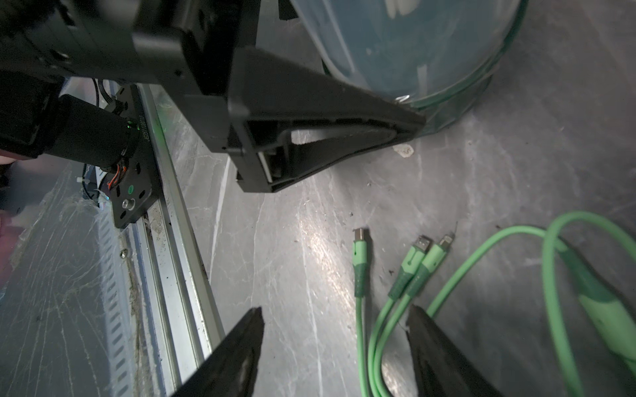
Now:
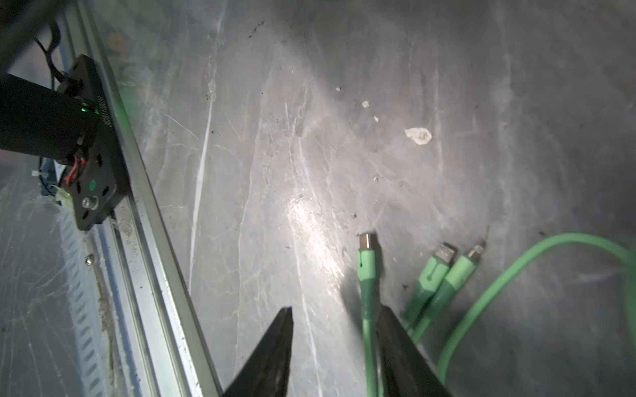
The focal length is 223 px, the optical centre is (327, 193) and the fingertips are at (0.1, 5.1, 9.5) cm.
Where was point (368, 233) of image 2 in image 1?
[362, 228]
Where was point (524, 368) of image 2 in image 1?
[485, 336]
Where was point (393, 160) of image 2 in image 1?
[383, 169]
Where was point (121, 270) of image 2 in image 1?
[150, 263]
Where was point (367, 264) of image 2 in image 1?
[360, 252]
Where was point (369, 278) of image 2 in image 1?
[361, 263]
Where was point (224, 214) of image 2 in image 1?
[242, 214]
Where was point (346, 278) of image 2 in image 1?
[343, 266]
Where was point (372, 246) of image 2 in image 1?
[365, 238]
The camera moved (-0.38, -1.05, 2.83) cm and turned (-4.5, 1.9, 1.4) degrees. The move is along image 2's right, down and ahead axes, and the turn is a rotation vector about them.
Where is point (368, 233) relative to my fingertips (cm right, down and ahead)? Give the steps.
In image 1: (362, 228)
Lens distortion: small
Without the rotation = (362, 228) rotated by (4.5, -1.9, -1.4) degrees = (355, 209)
Disparity in y = 209 − 233 = -24 px
Pixels from centre = 209 − 193 = 16 px
Depth = (focal length × move down − pixels from centre × move ahead) ÷ disparity = (223 × (-1.05) − 16 × 2.83) ÷ (-24) = (-234.15 − 45.28) ÷ (-24) = -279.43 ÷ (-24) = 11.6 cm
Right of the camera = (x − centre x) × depth ÷ focal length = (368 − 327) × 11.6 ÷ 223 = 2.1 cm
Down from the camera = (y − centre y) × depth ÷ focal length = (233 − 193) × 11.6 ÷ 223 = 2.1 cm
Offset = (right, down, depth) − fingertips = (2.1, 2.1, 11.6) − (0.1, 5.1, 9.5) = (2.0, -3.0, 2.1) cm
Would closing now pinch that exact spot? no
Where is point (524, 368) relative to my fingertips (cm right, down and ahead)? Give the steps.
In image 1: (485, 336)
Lens distortion: small
Without the rotation = (485, 336) rotated by (4.5, -1.9, -1.4) degrees = (471, 306)
Disparity in y = 306 − 368 = -62 px
Pixels from centre = 306 − 193 = 113 px
Depth = (focal length × move down − pixels from centre × move ahead) ÷ disparity = (223 × (-1.05) − 113 × 2.83) ÷ (-62) = (-234.15 − 319.79) ÷ (-62) = -553.94 ÷ (-62) = 8.9 cm
Right of the camera ≈ 7.9 cm
Down from the camera ≈ 6.6 cm
Offset = (right, down, depth) − fingertips = (7.9, 6.6, 8.9) − (0.1, 5.1, 9.5) = (7.8, 1.5, -0.6) cm
Would closing now pinch that exact spot? no
